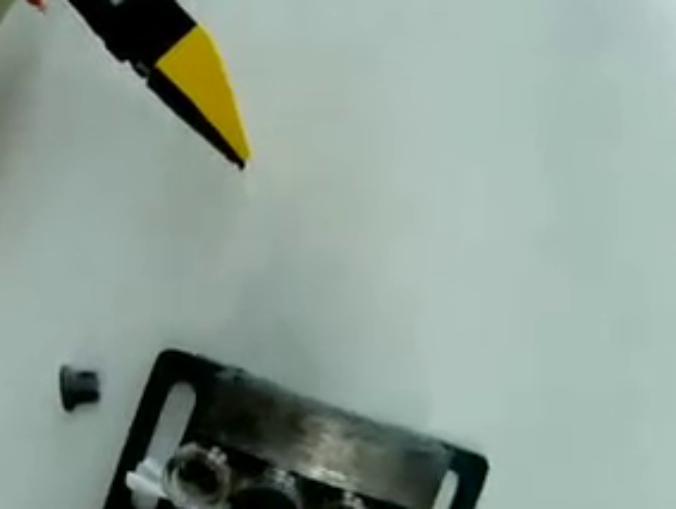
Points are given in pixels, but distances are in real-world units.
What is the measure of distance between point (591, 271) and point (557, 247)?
0.021m

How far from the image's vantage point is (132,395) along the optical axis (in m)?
0.188

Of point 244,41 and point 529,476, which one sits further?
point 244,41

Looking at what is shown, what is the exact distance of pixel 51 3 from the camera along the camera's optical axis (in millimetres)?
236

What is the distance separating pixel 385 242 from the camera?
0.700 feet

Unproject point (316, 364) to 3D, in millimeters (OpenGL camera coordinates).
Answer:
(-8, -44, -198)

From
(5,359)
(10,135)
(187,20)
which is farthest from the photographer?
(10,135)

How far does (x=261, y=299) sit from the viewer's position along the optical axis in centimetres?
20.3

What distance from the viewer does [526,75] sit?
244 mm

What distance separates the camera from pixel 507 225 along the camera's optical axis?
0.220 meters

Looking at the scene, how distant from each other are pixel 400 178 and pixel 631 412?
0.511 feet

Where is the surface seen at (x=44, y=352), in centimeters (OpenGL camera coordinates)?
(-12.5, -4.2, -18.9)

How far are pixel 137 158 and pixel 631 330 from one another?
0.806ft

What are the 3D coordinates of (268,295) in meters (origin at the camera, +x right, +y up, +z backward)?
(-0.028, -0.017, -0.204)

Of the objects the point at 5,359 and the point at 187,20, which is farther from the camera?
the point at 5,359

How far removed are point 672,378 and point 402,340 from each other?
14.6 centimetres

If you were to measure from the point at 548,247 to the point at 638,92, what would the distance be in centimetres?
12.7

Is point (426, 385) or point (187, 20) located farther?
point (426, 385)

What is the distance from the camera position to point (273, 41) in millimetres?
236

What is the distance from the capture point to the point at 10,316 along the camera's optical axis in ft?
0.626

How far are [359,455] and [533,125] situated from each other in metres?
0.178

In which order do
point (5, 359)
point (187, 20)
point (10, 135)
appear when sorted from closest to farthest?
point (187, 20), point (5, 359), point (10, 135)

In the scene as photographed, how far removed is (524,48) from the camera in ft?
0.815
